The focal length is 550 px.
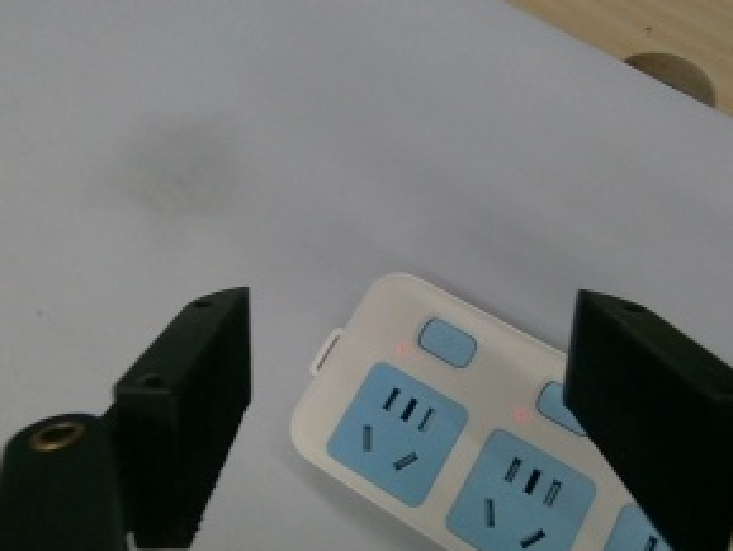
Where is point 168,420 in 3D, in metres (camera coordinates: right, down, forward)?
(-0.024, 0.017, 0.066)

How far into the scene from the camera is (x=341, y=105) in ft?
0.818

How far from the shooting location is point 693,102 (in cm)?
23.5

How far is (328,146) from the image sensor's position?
0.243 metres

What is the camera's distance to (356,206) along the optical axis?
23.1 centimetres

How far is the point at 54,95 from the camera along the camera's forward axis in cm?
26.5

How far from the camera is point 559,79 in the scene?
245 millimetres

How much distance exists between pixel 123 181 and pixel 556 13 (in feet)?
0.739

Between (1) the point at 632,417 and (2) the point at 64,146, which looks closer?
(1) the point at 632,417

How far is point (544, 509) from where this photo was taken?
6.27 inches

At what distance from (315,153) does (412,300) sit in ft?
0.300

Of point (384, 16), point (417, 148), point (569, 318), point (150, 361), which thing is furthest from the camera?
point (384, 16)

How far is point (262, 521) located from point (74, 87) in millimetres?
220

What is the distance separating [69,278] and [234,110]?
10.3 cm

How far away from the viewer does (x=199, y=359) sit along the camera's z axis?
0.073 meters

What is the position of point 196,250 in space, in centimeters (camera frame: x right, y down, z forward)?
(-7.1, -1.1, 23.0)

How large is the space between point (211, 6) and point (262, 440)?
0.214 m

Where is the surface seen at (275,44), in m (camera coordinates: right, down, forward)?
(-0.044, -0.111, 0.265)

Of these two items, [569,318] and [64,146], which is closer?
[569,318]

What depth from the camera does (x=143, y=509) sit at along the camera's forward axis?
6.8cm

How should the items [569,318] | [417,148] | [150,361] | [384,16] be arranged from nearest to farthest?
[150,361]
[569,318]
[417,148]
[384,16]

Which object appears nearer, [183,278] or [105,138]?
[183,278]

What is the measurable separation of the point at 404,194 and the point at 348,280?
4.4 cm
